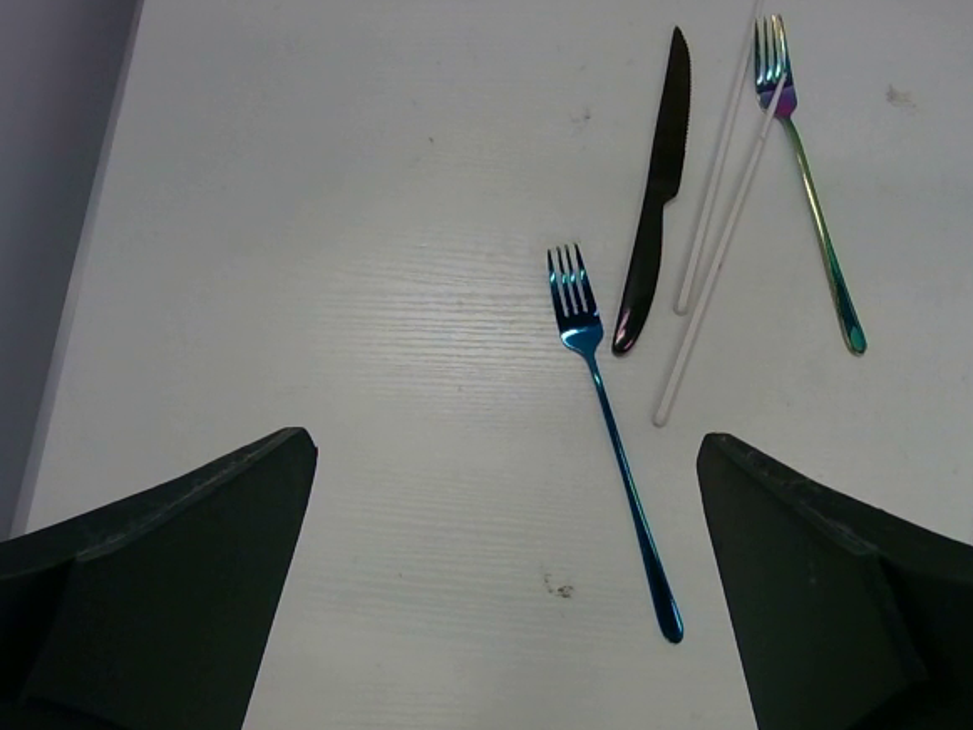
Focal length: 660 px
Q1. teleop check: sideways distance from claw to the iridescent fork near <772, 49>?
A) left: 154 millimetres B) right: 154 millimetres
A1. B)

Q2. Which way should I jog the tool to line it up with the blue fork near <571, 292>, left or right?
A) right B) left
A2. A)

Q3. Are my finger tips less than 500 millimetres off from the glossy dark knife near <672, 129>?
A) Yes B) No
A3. A)

